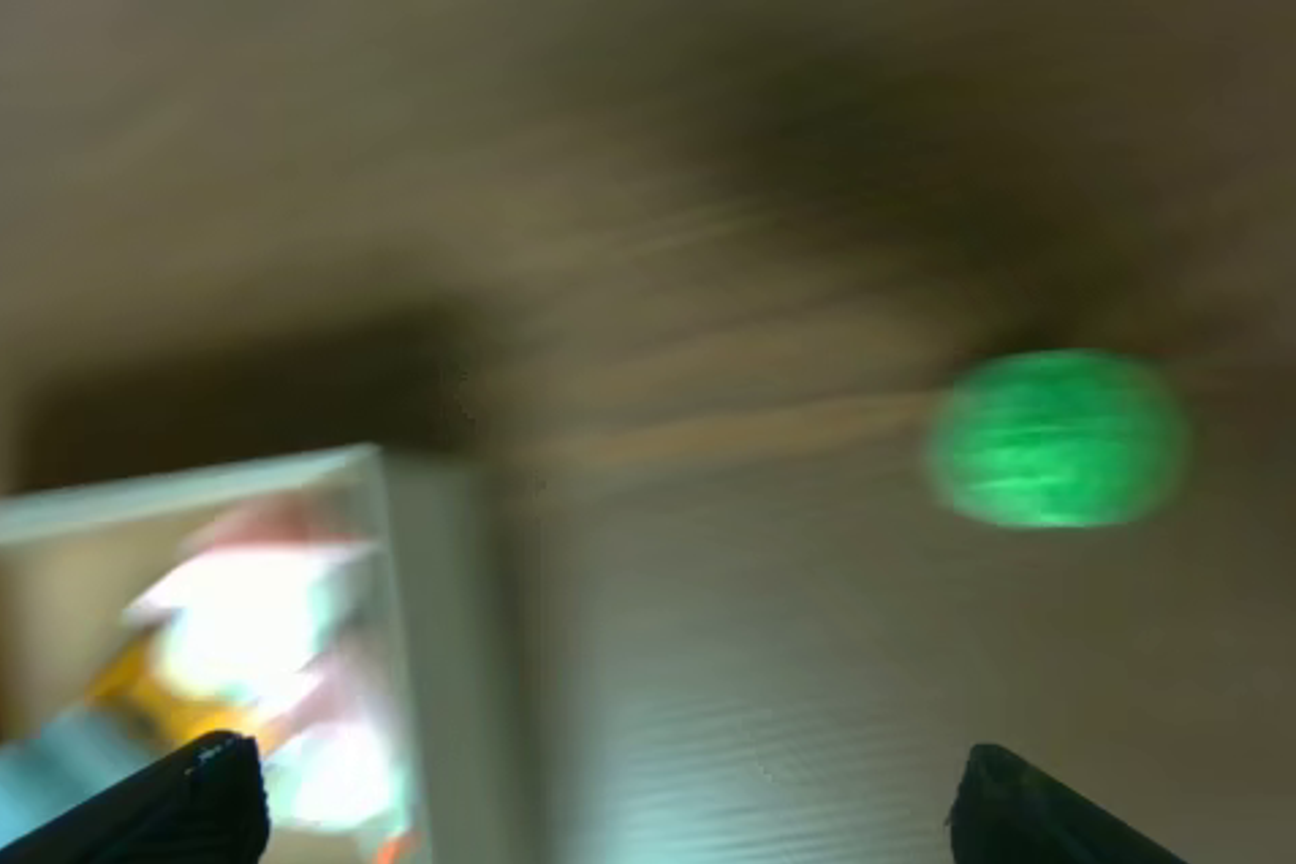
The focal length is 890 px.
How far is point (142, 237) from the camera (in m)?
0.319
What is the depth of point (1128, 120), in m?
0.274
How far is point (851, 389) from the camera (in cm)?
28.4
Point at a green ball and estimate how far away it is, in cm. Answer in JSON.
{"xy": [1060, 425], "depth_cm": 24.8}
